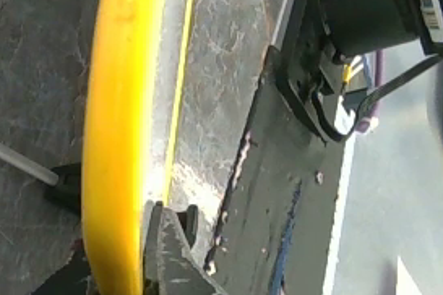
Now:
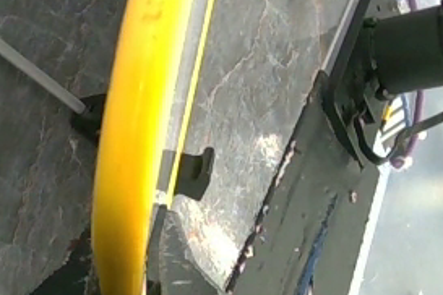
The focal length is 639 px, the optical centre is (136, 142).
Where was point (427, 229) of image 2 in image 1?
[400, 187]
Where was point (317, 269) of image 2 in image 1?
[287, 266]
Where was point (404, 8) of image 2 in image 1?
out of view
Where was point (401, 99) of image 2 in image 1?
[360, 57]
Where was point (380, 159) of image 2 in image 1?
[343, 136]
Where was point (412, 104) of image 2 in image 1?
[372, 66]
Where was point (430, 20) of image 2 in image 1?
out of view
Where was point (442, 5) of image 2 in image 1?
out of view
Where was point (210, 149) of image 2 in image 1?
hidden
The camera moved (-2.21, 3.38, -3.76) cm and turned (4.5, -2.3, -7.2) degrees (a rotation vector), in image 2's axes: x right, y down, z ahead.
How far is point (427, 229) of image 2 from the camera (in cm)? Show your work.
Match in image 1: (400, 187)
Lens distortion: small
Corrected for the turn = (400, 187) rotated by (-4.5, 2.3, 7.2) degrees = (422, 274)
Parallax in y = 274 - 229 = 45 px
Pixels from centre = 274 - 142 = 132 px
Depth = (focal length * move down - pixels from centre * move ahead) / parallax = (639 * 3.38 - 132 * (-3.76)) / 45 = (2159.82 - (-496.32)) / 45 = 2656.14 / 45 = 59.0 cm
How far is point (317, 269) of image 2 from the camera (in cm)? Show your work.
Match in image 1: (287, 266)
Lens distortion: small
Corrected for the turn = (287, 266) rotated by (-4.5, 2.3, 7.2) degrees = (297, 341)
Parallax in y = 341 - 269 = 72 px
Pixels from centre = 341 - 142 = 199 px
Depth = (focal length * move down - pixels from centre * move ahead) / parallax = (639 * 3.38 - 199 * (-3.76)) / 72 = (2159.82 - (-748.24)) / 72 = 2908.06 / 72 = 40.4 cm
